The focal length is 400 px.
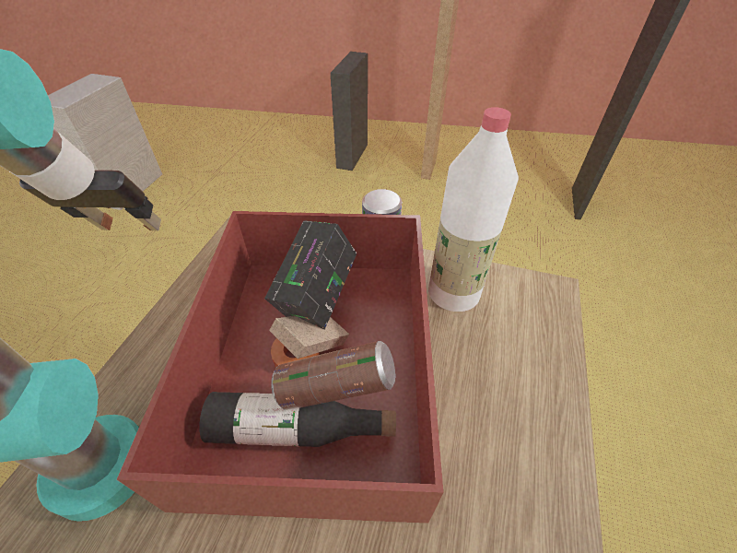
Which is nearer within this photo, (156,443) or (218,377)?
(156,443)

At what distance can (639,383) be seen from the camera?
1.552m

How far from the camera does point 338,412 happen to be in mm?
479

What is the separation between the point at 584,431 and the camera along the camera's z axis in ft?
1.702

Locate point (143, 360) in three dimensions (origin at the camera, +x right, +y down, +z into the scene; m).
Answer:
(-0.333, 0.125, 0.589)

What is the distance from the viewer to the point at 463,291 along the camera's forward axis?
61.6 centimetres

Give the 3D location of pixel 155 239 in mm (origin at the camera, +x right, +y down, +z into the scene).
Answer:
(-1134, -198, 2119)

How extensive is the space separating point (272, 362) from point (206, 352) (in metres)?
0.093

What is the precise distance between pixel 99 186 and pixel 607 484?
62.59 inches

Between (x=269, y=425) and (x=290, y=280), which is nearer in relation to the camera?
(x=269, y=425)

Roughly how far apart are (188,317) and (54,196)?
206 millimetres

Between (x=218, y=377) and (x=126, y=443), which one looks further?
(x=218, y=377)

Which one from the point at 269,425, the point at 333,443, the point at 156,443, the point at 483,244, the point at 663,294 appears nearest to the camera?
the point at 156,443

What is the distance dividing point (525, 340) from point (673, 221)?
7.279ft

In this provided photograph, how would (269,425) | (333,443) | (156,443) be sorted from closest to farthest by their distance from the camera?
(156,443), (269,425), (333,443)

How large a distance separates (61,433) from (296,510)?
0.773 feet

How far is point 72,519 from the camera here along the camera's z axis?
1.445 ft

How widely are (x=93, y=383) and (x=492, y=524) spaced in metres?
0.454

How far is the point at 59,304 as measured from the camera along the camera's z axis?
5.950 feet

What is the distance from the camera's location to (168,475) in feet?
1.213

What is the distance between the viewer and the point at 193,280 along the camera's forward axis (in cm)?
69.9

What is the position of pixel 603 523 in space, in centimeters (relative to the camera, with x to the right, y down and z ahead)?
(72.5, 76.2, 122.9)

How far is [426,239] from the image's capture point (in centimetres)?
212.5
